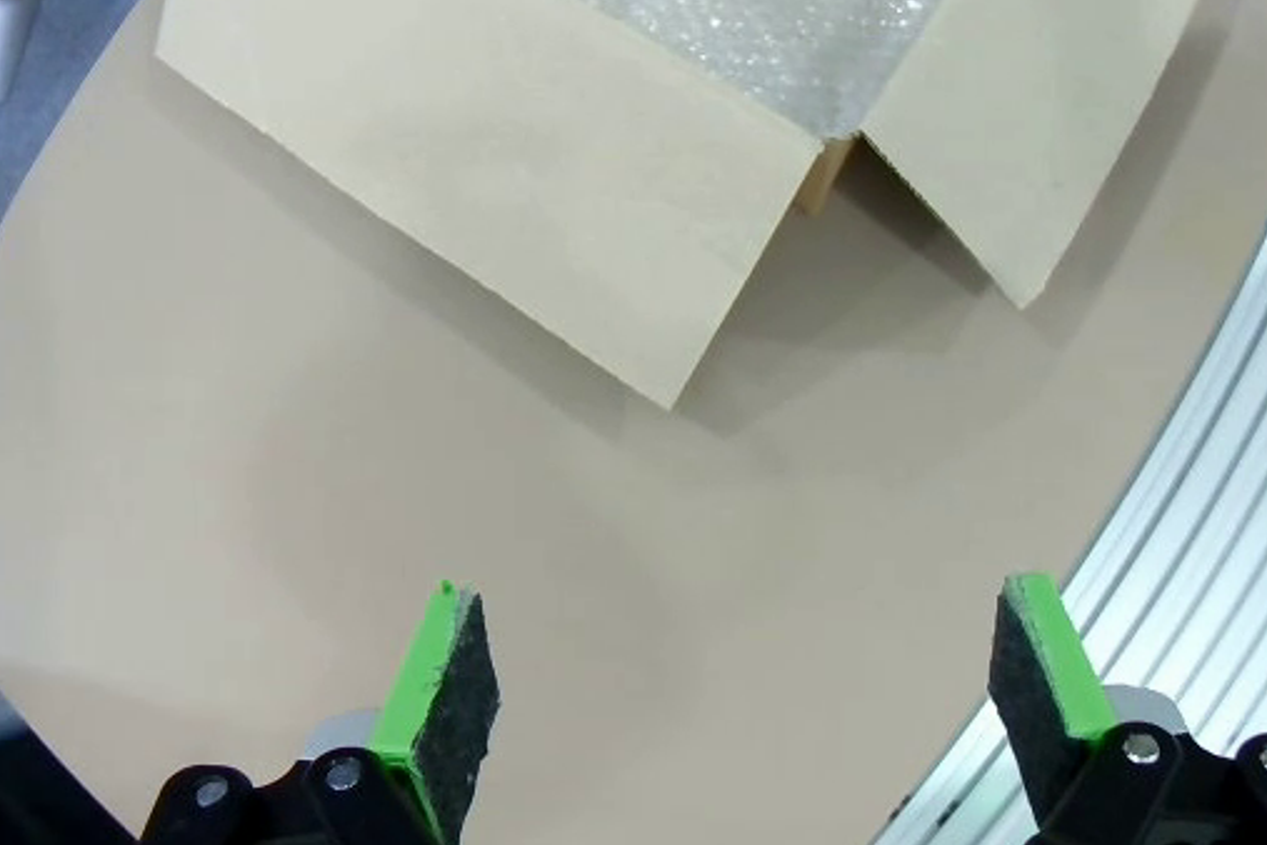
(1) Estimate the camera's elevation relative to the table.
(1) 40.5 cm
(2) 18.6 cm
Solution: 1
